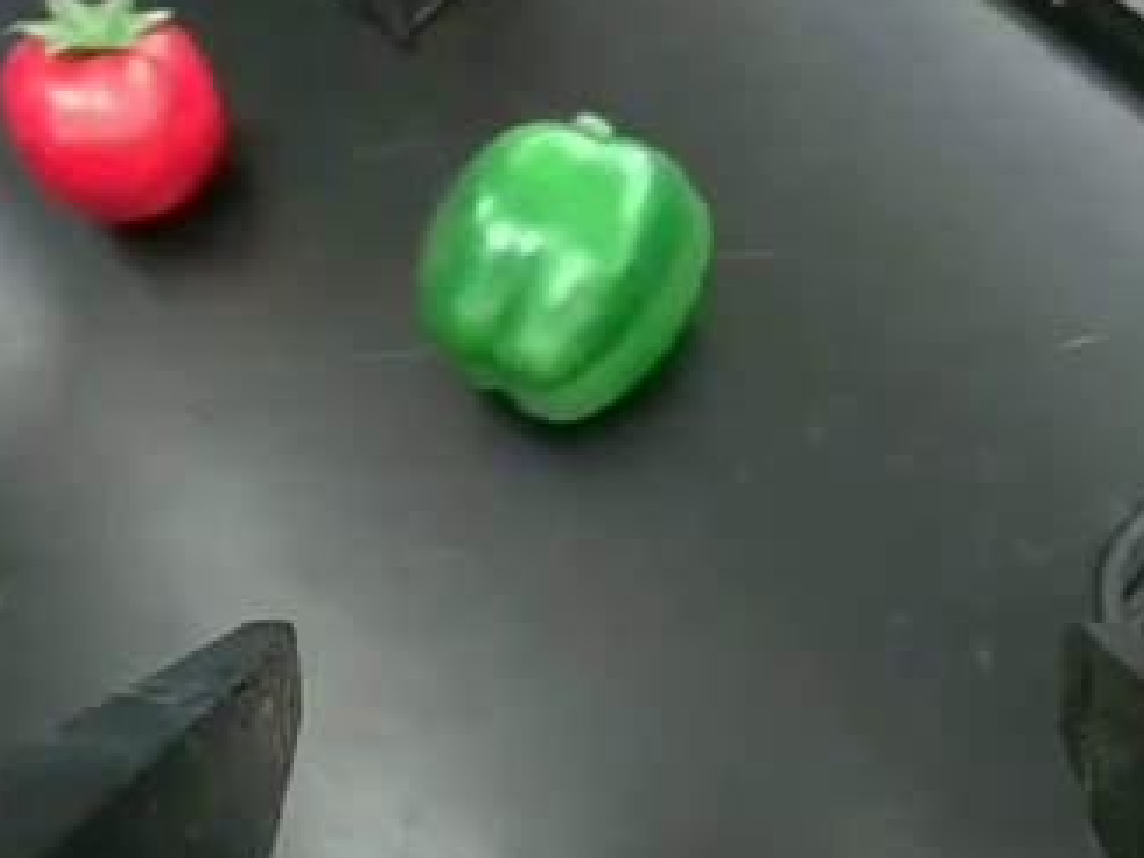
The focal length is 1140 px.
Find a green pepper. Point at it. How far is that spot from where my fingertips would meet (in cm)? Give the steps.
Where the fingertips would meet: pixel (711, 681), depth ≈ 10.9 cm
Green pepper: pixel (565, 260), depth ≈ 32.0 cm
Ahead = object depth - fingertip depth = 32.0 - 10.9 = 21.1 cm
Right of the fingertips ≈ -2.1 cm
Down from the fingertips ≈ -8.2 cm
Straight-line distance = √(ahead² + right² + down²) = √(21.1² + (-2.1)² + (-8.2)²) = 22.7 cm
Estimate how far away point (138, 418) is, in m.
0.395
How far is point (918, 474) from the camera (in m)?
0.359
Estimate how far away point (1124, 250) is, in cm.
38.0
